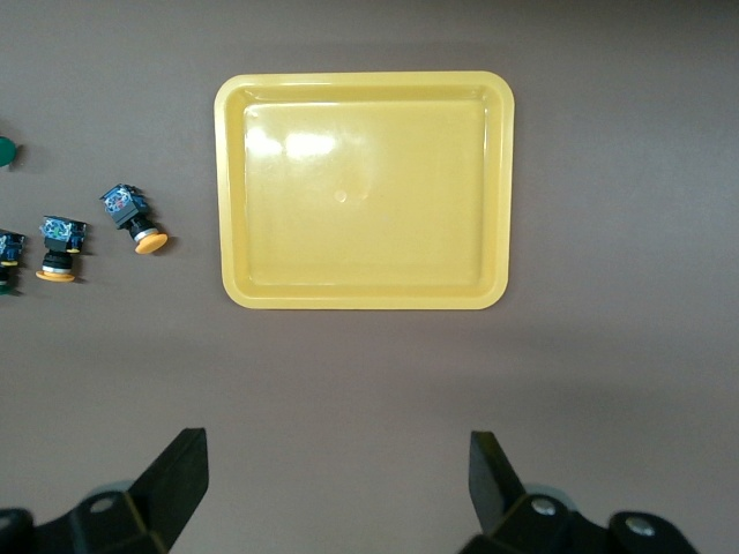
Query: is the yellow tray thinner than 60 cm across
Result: yes
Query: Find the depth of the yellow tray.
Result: 53.0 cm
